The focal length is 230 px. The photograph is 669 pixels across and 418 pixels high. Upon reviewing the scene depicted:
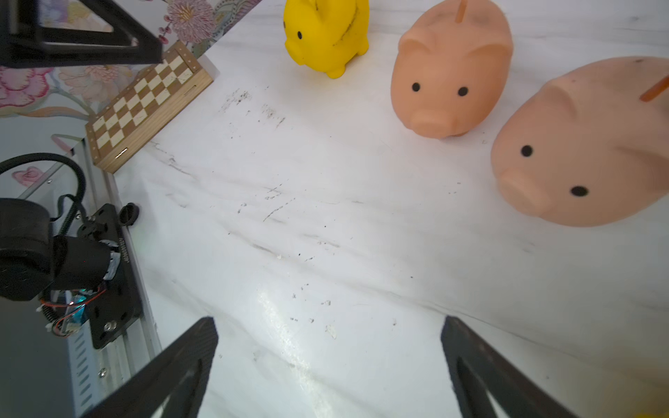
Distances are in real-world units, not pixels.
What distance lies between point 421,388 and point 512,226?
15.7 cm

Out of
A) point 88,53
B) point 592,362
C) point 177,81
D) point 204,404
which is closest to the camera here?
point 88,53

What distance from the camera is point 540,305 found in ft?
0.64

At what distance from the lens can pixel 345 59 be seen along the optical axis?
0.31m

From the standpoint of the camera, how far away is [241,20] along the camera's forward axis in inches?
18.10

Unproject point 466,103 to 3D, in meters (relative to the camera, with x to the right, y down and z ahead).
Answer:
(0.116, -0.075, 0.194)

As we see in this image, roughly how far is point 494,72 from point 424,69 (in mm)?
53

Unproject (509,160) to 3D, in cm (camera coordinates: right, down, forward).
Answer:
(14.2, -2.9, 18.2)

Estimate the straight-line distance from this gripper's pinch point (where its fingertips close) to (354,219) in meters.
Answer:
0.17

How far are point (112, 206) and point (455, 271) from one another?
497 millimetres

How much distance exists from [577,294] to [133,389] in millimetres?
286

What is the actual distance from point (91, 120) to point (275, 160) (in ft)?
1.33

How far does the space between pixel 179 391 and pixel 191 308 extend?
241mm

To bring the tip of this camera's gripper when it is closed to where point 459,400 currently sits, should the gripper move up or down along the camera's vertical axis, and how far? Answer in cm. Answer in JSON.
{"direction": "down", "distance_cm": 1.7}

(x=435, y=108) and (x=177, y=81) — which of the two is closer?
(x=435, y=108)

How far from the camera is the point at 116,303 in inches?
12.01

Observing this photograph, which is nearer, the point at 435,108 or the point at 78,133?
the point at 435,108

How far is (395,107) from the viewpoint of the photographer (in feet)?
0.79

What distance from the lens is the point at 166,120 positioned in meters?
0.41

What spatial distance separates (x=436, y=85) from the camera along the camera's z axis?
191 mm

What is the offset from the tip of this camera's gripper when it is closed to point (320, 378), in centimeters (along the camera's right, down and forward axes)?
(-0.6, 10.6, 12.5)

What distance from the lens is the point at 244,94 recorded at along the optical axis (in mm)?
384

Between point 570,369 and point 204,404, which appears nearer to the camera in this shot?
point 570,369

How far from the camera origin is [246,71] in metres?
0.40

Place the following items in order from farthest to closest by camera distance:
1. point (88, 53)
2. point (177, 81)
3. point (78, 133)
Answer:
1. point (78, 133)
2. point (177, 81)
3. point (88, 53)

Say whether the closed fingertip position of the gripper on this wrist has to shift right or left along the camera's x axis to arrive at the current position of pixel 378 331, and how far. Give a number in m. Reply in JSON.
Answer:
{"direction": "right", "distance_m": 0.048}

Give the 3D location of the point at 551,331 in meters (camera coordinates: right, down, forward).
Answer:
(0.180, 0.098, 0.187)
